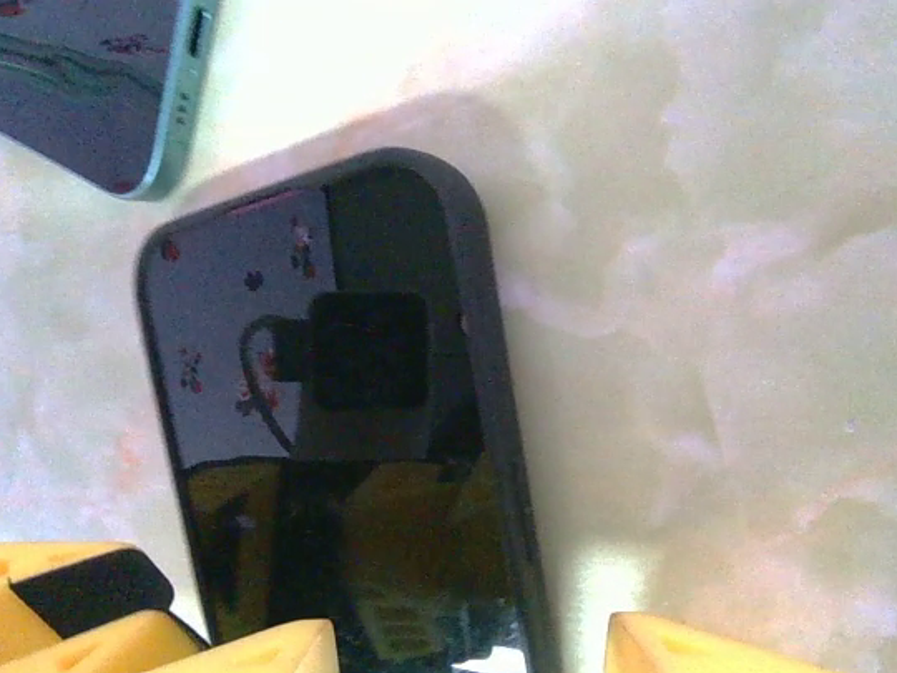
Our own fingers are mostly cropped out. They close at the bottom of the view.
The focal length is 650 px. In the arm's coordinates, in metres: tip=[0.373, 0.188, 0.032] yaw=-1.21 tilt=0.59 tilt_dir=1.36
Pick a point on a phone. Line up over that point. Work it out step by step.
Phone: at (319, 309)
Spot straight below the gripper: (496, 623)
Offset right in the picture ~ -0.028 m
Offset up in the picture ~ 0.049 m
Picture right, in the arm's axes = (cos(yaw), sin(yaw)) = (cos(-1.21), sin(-1.21)) = (0.353, -0.936)
Picture up, in the arm's axes = (-sin(yaw), cos(yaw)) = (0.936, 0.353)
Move = offset right * picture right + offset up * picture up = -0.028 * (0.353, -0.936) + 0.049 * (0.936, 0.353) = (0.036, 0.044) m
Target = tip + move = (0.373, 0.188) + (0.036, 0.044) = (0.409, 0.232) m
Length of the move = sqrt(0.036**2 + 0.044**2) = 0.057 m
Lined up before the move (within 0.02 m)? 0.057 >= 0.02, so no
